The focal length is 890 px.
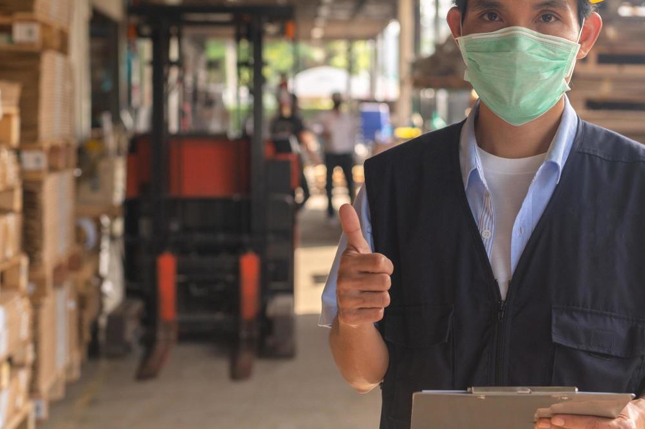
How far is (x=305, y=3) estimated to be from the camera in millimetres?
26996

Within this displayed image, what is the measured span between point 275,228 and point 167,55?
1845mm

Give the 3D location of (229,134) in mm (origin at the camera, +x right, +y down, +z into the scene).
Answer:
(-864, -739, 8280)

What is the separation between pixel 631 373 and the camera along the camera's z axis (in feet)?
6.02

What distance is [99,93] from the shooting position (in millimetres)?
14516

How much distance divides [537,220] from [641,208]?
21 centimetres

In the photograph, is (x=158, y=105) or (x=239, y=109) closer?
(x=158, y=105)

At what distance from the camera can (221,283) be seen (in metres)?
8.07

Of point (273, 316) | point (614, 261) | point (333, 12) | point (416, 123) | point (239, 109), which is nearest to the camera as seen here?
point (614, 261)

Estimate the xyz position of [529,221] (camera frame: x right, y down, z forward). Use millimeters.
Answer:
(435, 15, 1874)

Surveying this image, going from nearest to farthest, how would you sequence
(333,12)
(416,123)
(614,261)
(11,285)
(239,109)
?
(614,261) → (11,285) → (239,109) → (416,123) → (333,12)

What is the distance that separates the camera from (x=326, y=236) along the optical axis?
1451 centimetres

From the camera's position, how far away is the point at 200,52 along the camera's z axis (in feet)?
117

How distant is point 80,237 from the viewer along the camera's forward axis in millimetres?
7147

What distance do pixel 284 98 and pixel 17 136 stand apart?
6.36 metres

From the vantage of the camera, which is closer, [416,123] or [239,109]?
[239,109]

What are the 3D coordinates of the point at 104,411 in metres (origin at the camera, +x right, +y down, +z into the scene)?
(-1.53, 1.38, 6.32)

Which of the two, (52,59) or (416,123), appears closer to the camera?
(52,59)

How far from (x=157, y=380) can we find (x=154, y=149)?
2066mm

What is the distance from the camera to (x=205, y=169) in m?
8.11

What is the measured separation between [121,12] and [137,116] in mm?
2256

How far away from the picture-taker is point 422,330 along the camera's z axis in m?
1.88

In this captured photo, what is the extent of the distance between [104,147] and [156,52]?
193 centimetres
